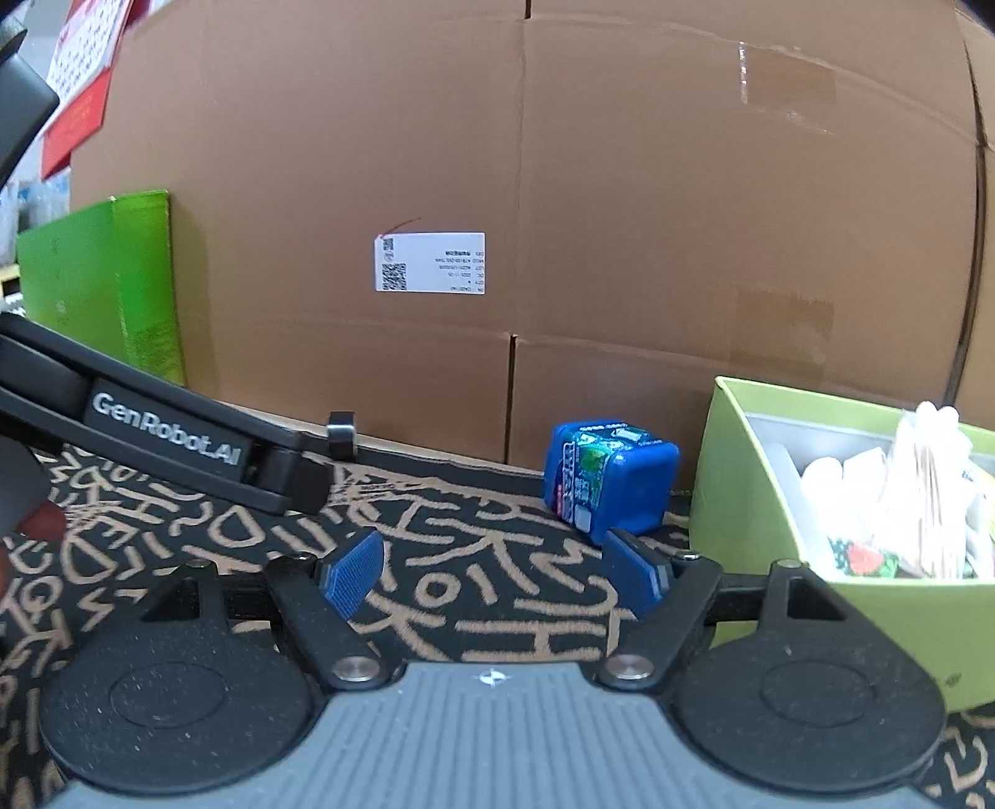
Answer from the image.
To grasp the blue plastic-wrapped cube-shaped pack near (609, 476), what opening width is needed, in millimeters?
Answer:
74 mm.
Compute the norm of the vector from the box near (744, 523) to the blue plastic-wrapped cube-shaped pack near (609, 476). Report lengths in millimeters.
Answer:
83 mm.
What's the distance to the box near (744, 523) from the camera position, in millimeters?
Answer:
155 mm.
